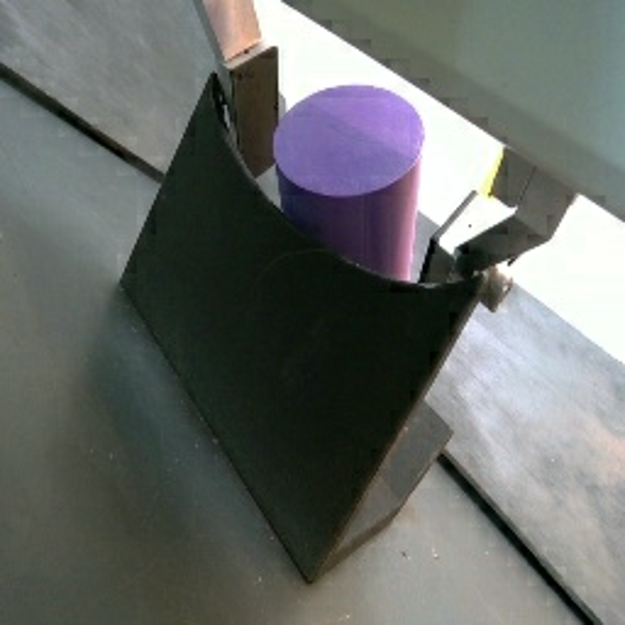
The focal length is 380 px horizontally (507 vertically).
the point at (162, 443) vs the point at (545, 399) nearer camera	The point at (162, 443)
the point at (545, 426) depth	31 centimeters
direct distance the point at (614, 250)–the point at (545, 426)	25 centimeters
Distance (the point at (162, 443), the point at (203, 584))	3 centimeters
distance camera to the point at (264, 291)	12 centimeters
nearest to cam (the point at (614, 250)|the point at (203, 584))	The point at (203, 584)
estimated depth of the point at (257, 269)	12 centimeters
